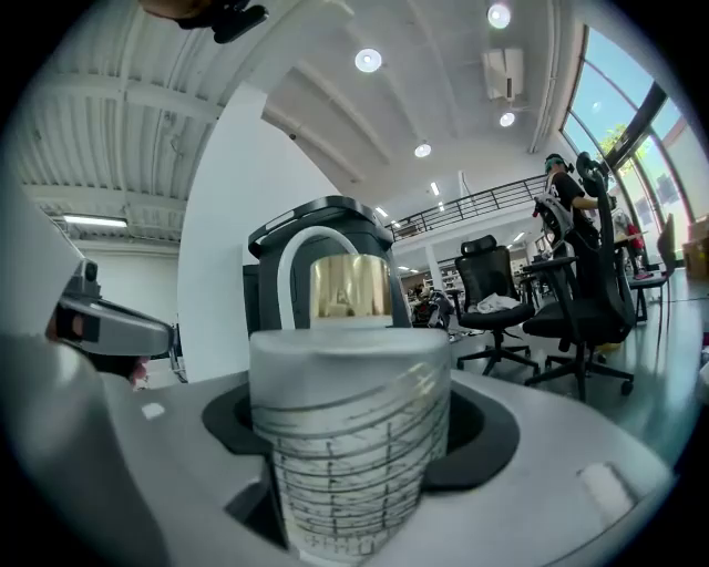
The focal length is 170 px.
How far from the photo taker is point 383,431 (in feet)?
0.180

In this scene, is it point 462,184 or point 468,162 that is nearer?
point 468,162

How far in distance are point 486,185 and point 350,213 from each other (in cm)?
604.4

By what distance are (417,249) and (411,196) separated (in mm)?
1980

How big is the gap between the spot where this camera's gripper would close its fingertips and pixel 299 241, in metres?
0.172

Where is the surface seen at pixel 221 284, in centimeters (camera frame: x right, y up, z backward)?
(-47.5, 0.1, -50.7)

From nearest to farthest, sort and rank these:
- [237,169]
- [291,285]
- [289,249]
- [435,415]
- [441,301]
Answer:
[435,415] → [289,249] → [291,285] → [237,169] → [441,301]

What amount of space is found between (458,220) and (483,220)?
748 mm

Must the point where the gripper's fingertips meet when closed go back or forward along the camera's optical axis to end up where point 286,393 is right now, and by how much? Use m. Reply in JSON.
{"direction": "back", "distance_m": 0.048}

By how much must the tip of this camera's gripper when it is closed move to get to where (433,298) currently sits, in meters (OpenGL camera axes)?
(1.014, -0.126, -1.891)

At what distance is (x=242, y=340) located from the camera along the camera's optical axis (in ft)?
1.724

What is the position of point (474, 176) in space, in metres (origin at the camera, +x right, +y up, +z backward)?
(3.718, 3.327, -3.978)

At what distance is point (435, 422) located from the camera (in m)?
0.064

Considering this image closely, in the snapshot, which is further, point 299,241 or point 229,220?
point 229,220

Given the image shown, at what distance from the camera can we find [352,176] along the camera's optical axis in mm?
5405

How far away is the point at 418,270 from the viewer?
5877 mm

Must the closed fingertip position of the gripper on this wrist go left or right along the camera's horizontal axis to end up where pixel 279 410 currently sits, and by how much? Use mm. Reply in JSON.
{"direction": "left", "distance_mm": 25}

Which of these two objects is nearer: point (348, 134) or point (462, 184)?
point (348, 134)

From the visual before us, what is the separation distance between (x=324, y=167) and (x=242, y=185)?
543.5 centimetres

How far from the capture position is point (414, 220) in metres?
5.129

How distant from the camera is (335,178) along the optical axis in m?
5.431

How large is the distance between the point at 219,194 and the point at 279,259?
1.411ft

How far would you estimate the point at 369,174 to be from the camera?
541.0cm

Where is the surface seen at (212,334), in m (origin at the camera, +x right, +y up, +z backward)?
(-0.472, -0.169, -0.448)

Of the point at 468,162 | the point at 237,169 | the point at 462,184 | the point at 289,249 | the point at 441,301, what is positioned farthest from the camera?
the point at 462,184

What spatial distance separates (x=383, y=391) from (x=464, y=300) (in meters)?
1.553

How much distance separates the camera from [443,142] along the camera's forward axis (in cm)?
382.0
